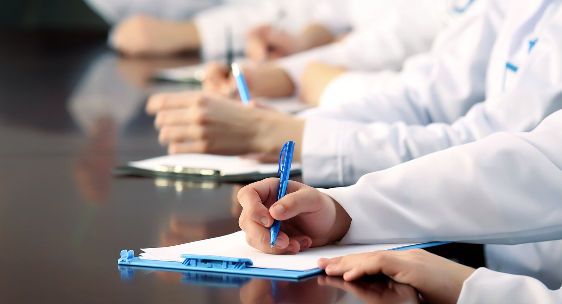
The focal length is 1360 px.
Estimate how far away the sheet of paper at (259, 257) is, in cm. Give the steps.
Endpoints: (141, 254), (417, 243)
Real size: about 32.7 cm
Apparent size = sqrt((417 - 141)^2 + (254 - 243)^2) = 276 px
Distance = focal length * real size / apparent size = 1360 * 32.7 / 276 = 161.1 cm
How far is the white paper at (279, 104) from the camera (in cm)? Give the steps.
Endpoints: (256, 100), (310, 107)
Real size: about 13.1 cm
Apparent size = sqrt((310 - 256)^2 + (107 - 100)^2) = 54 px
Distance = focal length * real size / apparent size = 1360 * 13.1 / 54 = 329.9 cm
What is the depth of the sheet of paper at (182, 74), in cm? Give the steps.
Endpoints: (153, 76), (205, 70)
Real size: about 15.8 cm
Apparent size = sqrt((205 - 153)^2 + (76 - 70)^2) = 52 px
Distance = focal length * real size / apparent size = 1360 * 15.8 / 52 = 413.2 cm
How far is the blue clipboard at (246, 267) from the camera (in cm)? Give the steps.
Endpoints: (121, 252), (445, 244)
Real size: about 37.2 cm
Apparent size = sqrt((445 - 121)^2 + (252 - 244)^2) = 324 px
Distance = focal length * real size / apparent size = 1360 * 37.2 / 324 = 156.1 cm
